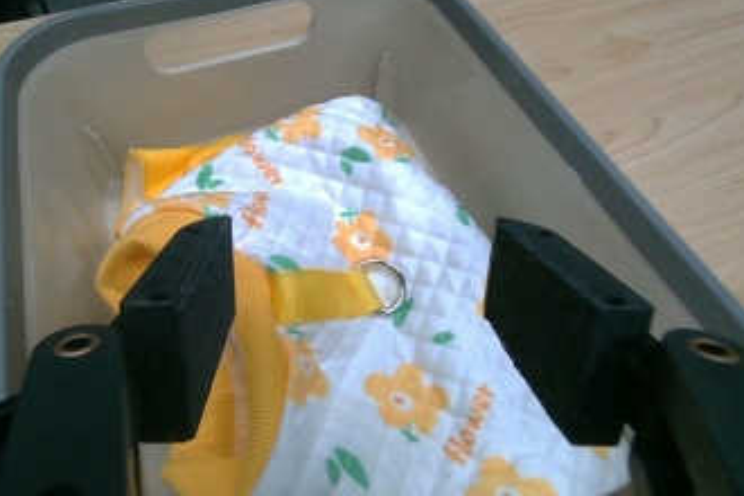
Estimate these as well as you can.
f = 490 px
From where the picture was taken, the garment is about 0.17 metres away.
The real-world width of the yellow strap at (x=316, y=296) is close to 0.02 metres.
